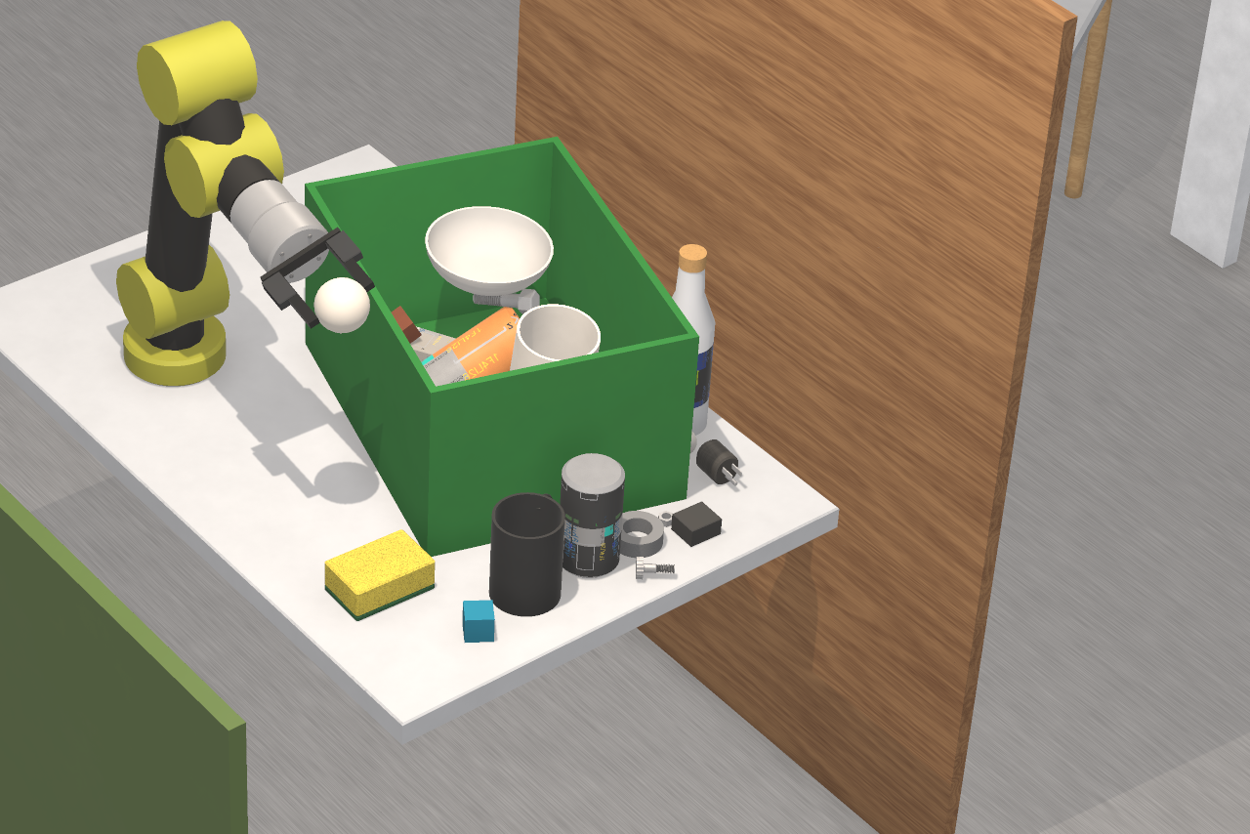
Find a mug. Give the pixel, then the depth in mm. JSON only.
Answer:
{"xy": [526, 554], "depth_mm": 3649}

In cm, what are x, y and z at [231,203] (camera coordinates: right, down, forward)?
(-40.8, -22.2, 369.7)

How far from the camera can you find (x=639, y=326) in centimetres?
387.1

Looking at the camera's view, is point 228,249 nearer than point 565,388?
No

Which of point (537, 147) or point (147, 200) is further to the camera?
point (147, 200)

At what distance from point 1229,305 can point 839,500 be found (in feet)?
4.43

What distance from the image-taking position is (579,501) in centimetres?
369.0

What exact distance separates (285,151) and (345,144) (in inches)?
3.81

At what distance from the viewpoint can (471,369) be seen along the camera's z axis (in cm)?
388.3

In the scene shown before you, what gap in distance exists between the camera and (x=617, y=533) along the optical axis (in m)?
3.73

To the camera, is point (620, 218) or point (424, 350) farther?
point (620, 218)

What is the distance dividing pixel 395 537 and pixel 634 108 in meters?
0.82

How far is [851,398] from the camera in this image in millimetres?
4195

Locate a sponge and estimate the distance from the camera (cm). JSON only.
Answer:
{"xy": [379, 575], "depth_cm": 368.1}

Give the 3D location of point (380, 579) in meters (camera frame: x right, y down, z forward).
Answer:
(-0.253, 0.168, 3.676)

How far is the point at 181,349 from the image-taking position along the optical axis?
3.97m

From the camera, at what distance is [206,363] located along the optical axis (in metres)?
3.98

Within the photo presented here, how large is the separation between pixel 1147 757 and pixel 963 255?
97.9 cm

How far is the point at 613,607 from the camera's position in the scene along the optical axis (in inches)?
146.43
